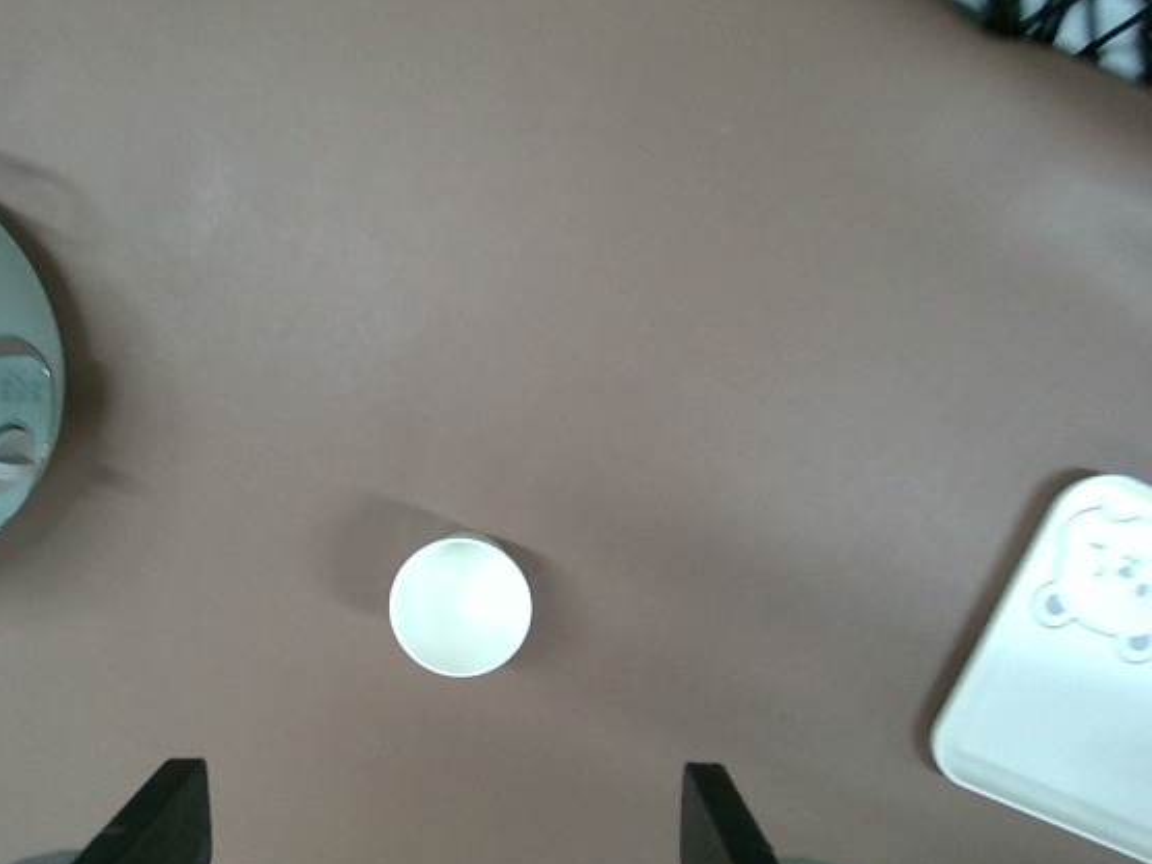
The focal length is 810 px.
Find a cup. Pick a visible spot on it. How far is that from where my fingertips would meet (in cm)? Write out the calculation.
Where the fingertips would meet: pixel (445, 805), depth ≈ 16.4 cm
Cup: pixel (463, 606), depth ≈ 45.0 cm
Forward = object depth - fingertip depth = 45.0 - 16.4 = 28.6 cm
Right of the fingertips ≈ -0.8 cm
Down from the fingertips ≈ -0.4 cm
Straight-line distance = sqrt(forward^2 + right^2 + down^2) = sqrt(28.6^2 + (-0.8)^2 + (-0.4)^2) = 28.6 cm
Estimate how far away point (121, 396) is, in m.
0.502
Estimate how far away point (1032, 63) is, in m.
0.473
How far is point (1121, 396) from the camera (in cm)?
49.8
